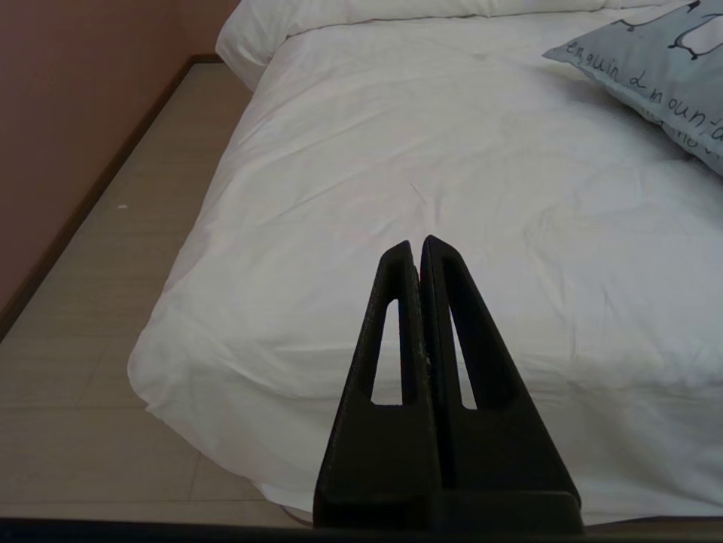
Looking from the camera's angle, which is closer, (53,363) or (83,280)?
(53,363)

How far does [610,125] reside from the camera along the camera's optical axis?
27.00 inches

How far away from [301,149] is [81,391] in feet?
2.66

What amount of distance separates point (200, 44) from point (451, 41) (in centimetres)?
196.4

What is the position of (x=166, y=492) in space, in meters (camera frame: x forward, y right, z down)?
(0.911, -0.365, 0.414)

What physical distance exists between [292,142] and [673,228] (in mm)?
478

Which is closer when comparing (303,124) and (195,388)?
(195,388)

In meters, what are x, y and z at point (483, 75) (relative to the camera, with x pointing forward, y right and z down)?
(0.830, 0.210, -0.337)

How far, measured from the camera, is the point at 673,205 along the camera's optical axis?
1.777 feet

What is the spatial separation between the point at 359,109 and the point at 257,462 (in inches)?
20.09

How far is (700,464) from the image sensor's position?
502mm

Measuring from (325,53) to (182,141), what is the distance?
1137mm

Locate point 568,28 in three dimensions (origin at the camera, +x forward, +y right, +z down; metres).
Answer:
(1.000, 0.431, -0.507)

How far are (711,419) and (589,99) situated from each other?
50.6 cm

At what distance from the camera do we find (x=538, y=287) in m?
0.46

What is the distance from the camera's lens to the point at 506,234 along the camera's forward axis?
516 mm

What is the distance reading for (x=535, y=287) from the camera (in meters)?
0.46

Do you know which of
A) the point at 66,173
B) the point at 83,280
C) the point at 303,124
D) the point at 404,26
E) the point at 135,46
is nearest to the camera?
the point at 303,124

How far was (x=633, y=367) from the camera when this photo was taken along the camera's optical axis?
42.7 centimetres

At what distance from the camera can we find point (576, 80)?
2.656 feet

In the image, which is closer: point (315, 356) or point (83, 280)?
point (315, 356)

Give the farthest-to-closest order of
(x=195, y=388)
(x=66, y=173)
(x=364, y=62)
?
(x=66, y=173) → (x=364, y=62) → (x=195, y=388)

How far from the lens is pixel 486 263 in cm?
48.5
